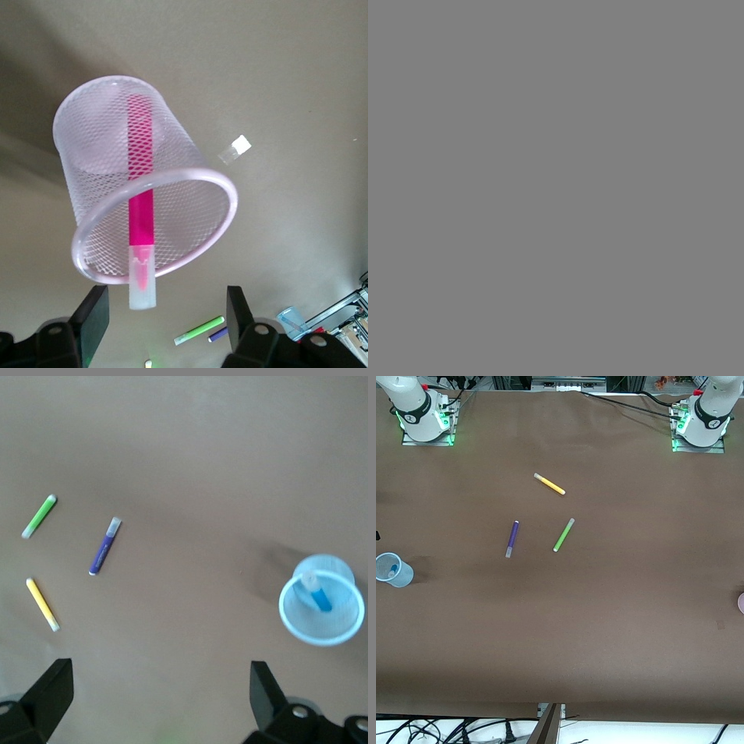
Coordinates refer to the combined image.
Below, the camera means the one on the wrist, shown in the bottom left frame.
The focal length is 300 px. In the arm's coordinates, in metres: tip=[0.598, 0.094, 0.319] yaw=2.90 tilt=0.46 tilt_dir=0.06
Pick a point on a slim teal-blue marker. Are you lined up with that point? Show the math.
Slim teal-blue marker: at (317, 593)
Spot straight below the gripper: (267, 549)
Gap right in the image ~ 0.074 m
Gap up in the image ~ -0.031 m
Image right, in the arm's axes = (cos(yaw), sin(yaw)) = (cos(2.90), sin(2.90)) = (-0.971, 0.239)
Image up, in the arm's axes = (-sin(yaw), cos(yaw)) = (-0.239, -0.971)
Move = gap right * image right + gap up * image up = 0.074 * (-0.971, 0.239) + (-0.031) * (-0.239, -0.971) = (-0.064, 0.048) m
Goal = tip + move = (0.598, 0.094) + (-0.064, 0.048) = (0.534, 0.142) m
Distance to move = sqrt((-0.064)**2 + 0.048**2) = 0.080 m
Lined up (within 0.02 m)? 0.080 >= 0.02, so no
